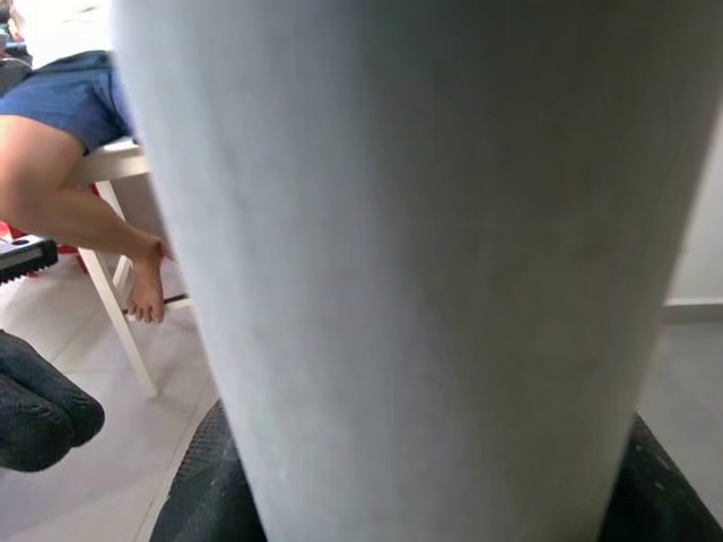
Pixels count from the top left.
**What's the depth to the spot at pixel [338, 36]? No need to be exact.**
About 5 centimetres.

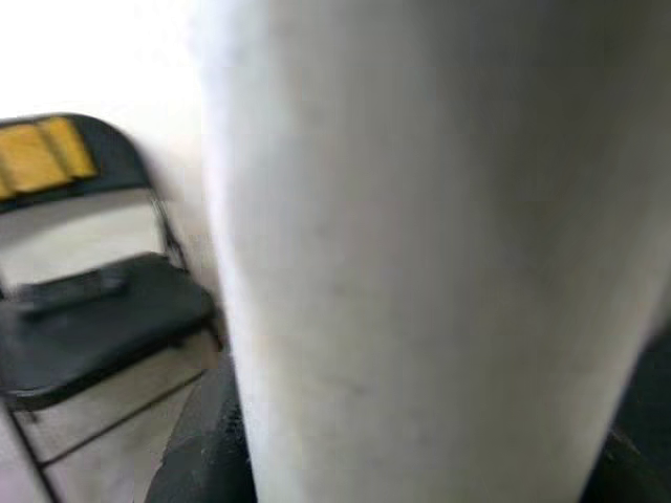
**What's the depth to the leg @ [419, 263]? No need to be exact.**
About 6 centimetres.

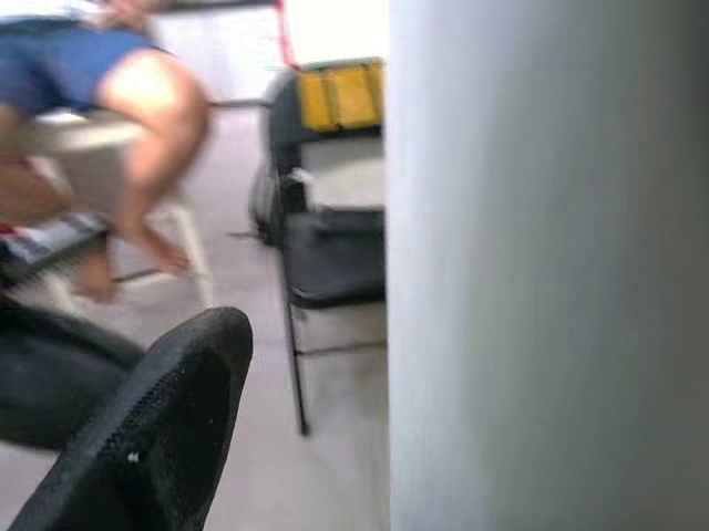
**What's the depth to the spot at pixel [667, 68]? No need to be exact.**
About 9 centimetres.

